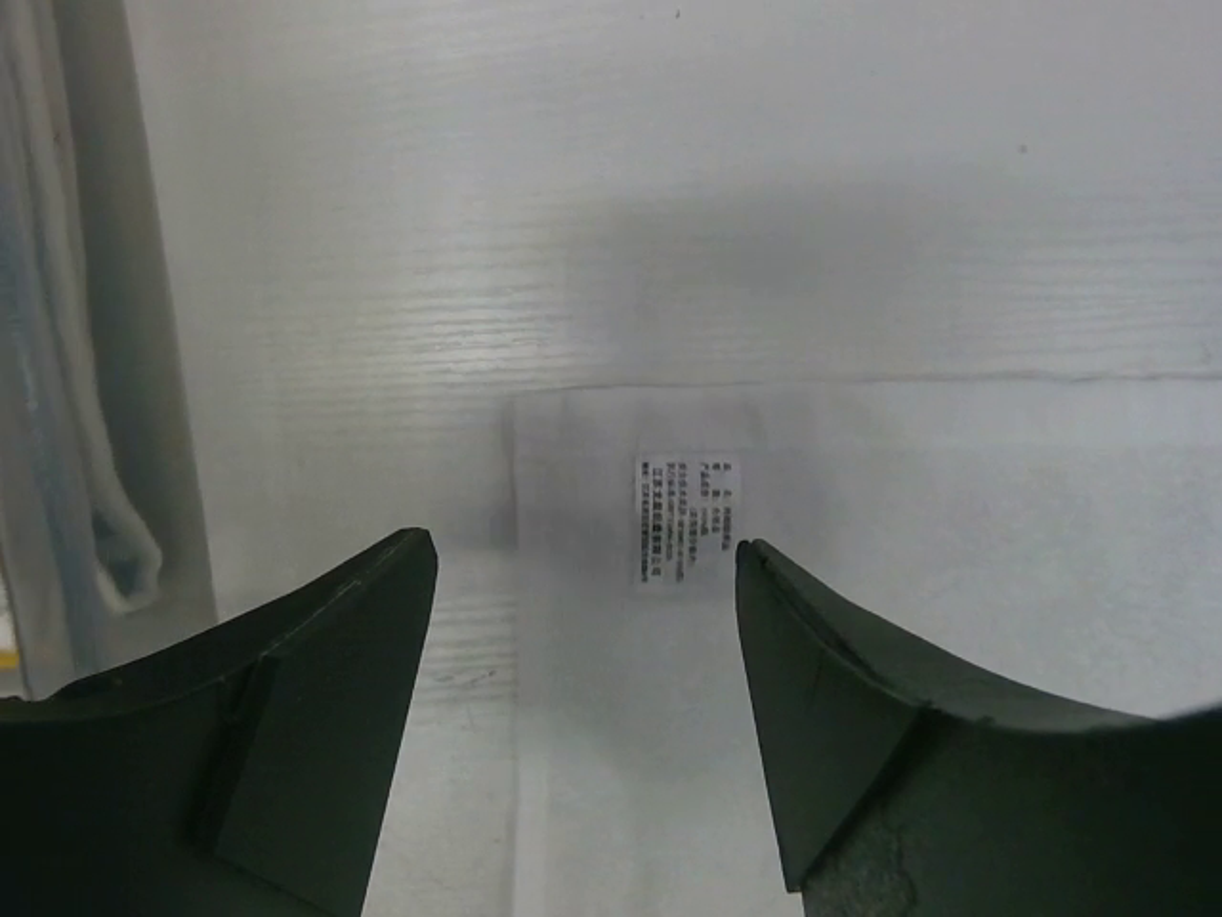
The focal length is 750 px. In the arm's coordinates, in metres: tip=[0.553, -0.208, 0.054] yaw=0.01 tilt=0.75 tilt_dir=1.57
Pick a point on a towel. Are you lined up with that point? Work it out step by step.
Towel: pixel (917, 554)
Going straight down, the gripper lands at: (587, 516)
Error right in the image ≈ 0.083 m
Error up in the image ≈ -0.009 m
Image right, in the arm's axes = (cos(yaw), sin(yaw)) = (cos(0.01), sin(0.01)) = (1.000, 0.010)
Image up, in the arm's axes = (-sin(yaw), cos(yaw)) = (-0.010, 1.000)
Move = error right · image right + error up · image up = 0.083 · (1.000, 0.010) + (-0.009) · (-0.010, 1.000) = (0.083, -0.008) m
Target = tip + move = (0.553, -0.208) + (0.083, -0.008) = (0.636, -0.216) m
Length of the move = √(0.083² + (-0.008)²) = 0.083 m
Lined up (within 0.02 m)? 0.083 ≥ 0.02, so no
